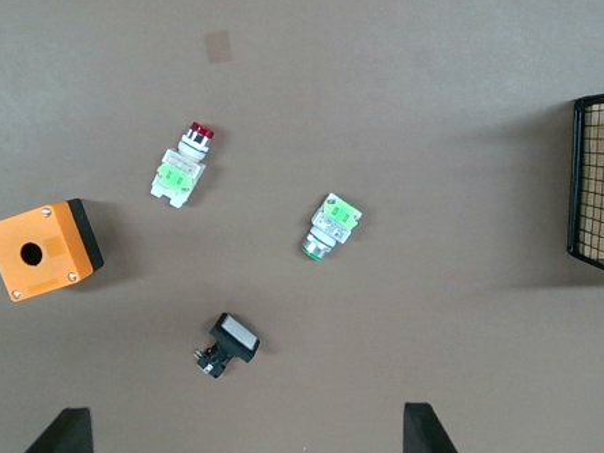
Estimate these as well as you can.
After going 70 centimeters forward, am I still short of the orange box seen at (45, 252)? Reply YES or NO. NO
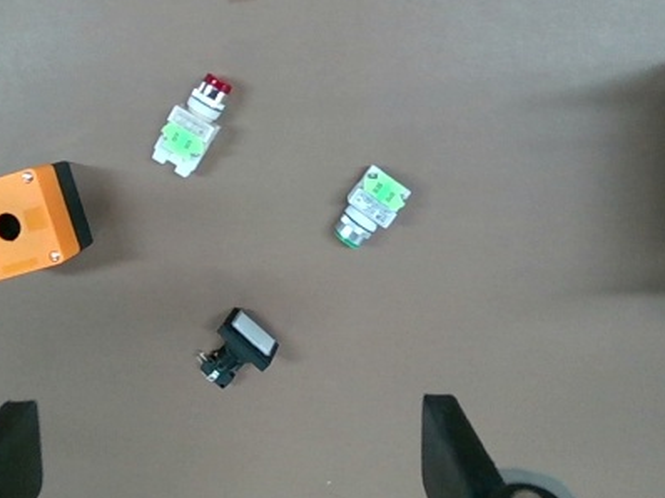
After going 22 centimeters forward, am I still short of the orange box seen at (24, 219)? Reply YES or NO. YES
